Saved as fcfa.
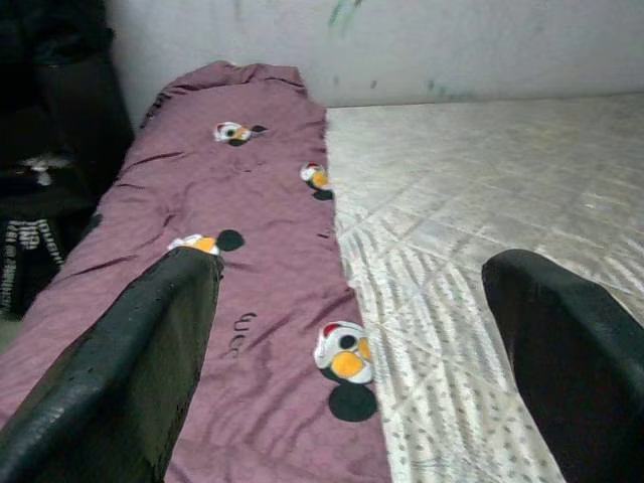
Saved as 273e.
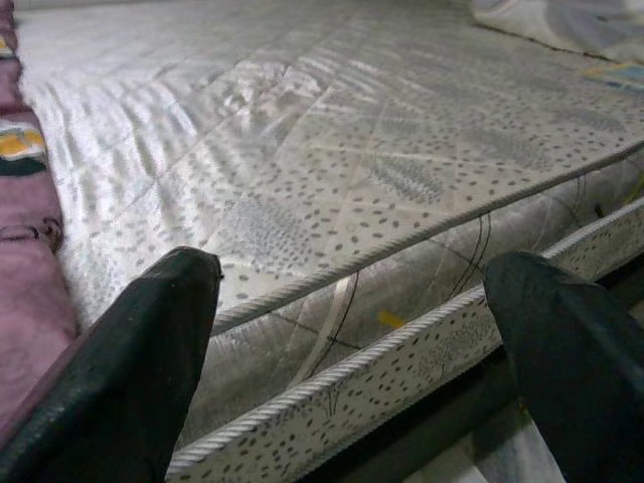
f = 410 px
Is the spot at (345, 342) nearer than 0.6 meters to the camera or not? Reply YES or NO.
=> YES
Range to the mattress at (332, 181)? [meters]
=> 0.404 meters
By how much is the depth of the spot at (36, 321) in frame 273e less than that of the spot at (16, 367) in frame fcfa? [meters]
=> 0.302 meters
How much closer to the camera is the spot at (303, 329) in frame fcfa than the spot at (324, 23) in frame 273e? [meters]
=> 0.467 meters
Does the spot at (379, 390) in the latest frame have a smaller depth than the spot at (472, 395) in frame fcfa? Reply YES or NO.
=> YES
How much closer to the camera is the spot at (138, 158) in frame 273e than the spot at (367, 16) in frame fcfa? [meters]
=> 0.733 meters
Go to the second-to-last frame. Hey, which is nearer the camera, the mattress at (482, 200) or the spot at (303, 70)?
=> The mattress at (482, 200)
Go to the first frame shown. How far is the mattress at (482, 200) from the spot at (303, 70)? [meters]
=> 0.716 meters
